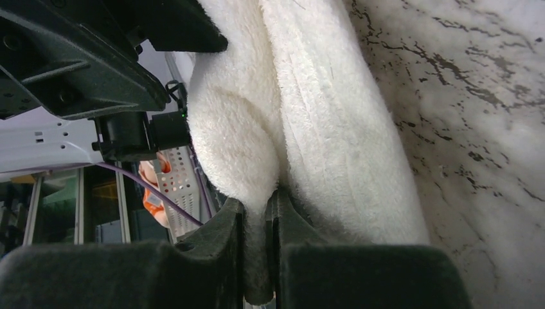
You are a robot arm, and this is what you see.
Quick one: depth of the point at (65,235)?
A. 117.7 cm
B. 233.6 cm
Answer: B
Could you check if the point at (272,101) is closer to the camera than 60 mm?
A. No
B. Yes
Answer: A
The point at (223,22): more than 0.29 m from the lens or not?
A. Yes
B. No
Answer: B
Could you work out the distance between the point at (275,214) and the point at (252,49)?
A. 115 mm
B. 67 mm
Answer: B
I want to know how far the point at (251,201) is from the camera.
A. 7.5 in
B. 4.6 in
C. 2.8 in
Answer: B
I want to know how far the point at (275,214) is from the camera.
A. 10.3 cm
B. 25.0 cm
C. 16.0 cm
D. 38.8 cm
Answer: A
